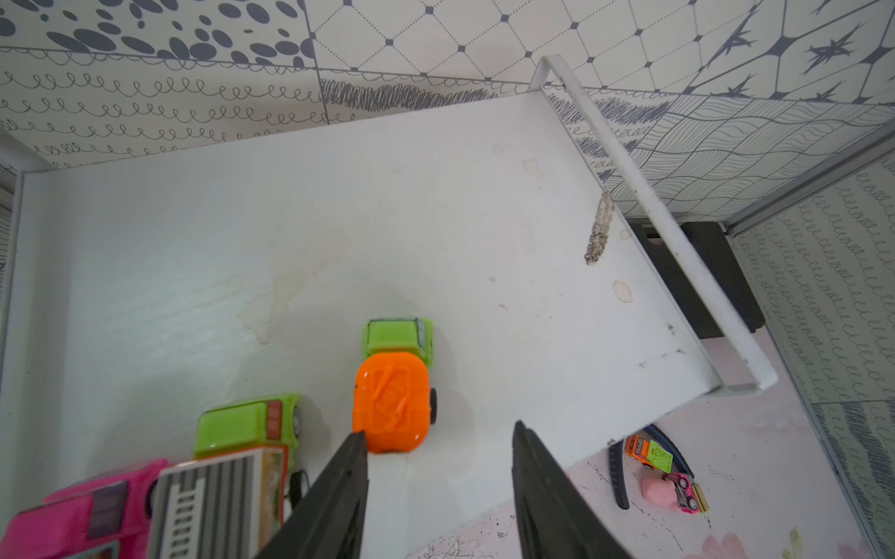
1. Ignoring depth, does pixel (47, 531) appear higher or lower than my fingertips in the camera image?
lower
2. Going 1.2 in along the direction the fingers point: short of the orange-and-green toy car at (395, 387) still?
nope
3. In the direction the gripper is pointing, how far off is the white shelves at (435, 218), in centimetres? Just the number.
10.1
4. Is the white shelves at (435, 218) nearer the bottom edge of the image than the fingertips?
nope
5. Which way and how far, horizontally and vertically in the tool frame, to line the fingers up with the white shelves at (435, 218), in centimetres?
left by 0.3; up by 3.6
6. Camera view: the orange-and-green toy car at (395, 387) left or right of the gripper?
left
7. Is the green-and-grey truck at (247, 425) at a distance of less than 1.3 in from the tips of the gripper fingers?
nope
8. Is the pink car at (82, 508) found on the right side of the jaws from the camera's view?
nope
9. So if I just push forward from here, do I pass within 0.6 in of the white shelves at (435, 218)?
nope
